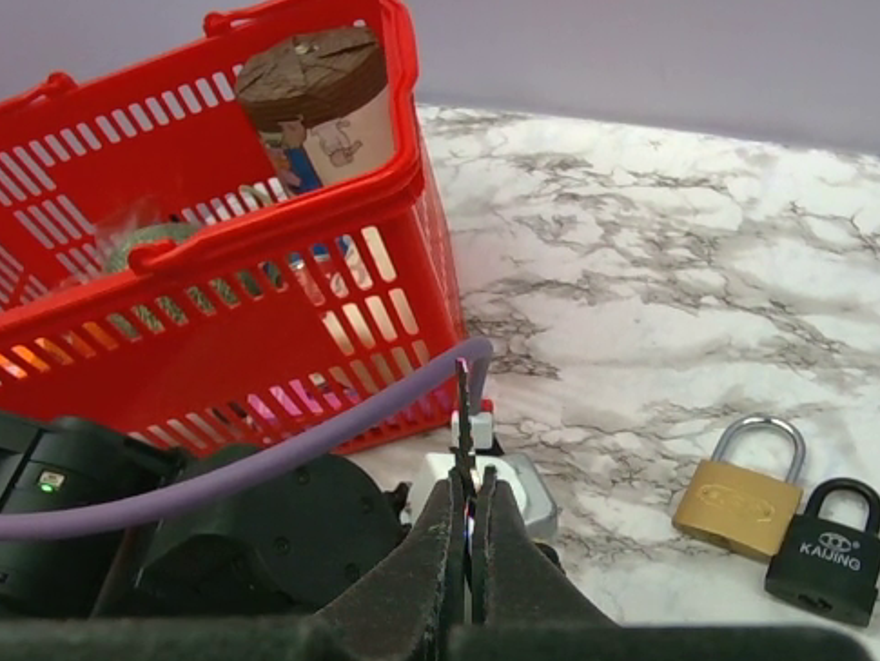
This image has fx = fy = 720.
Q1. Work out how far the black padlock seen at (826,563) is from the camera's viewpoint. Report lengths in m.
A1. roughly 0.396 m

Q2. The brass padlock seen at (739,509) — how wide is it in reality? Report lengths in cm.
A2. roughly 6.3 cm

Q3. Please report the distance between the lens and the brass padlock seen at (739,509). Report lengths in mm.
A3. roughly 441 mm

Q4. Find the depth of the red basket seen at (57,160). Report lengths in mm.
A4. roughly 615 mm

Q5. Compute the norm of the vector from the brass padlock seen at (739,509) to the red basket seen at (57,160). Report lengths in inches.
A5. roughly 24.7 in

